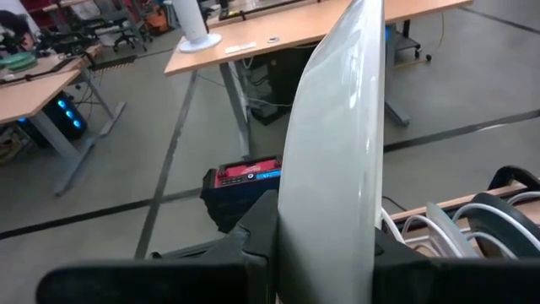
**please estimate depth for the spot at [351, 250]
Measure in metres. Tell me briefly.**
In camera coordinates, the spot at [351, 250] has a depth of 0.063 m.

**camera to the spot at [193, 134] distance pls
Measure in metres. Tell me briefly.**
The spot at [193, 134] has a depth from the camera of 2.402 m.

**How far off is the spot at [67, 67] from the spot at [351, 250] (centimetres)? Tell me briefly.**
The straight-line distance between the spot at [351, 250] and the spot at [67, 67] is 299.1 cm.

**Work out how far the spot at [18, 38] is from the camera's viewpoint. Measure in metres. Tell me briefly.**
From the lens, the spot at [18, 38] is about 2.946 m away.

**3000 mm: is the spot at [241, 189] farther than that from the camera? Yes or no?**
no

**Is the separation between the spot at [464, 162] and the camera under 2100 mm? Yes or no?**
yes

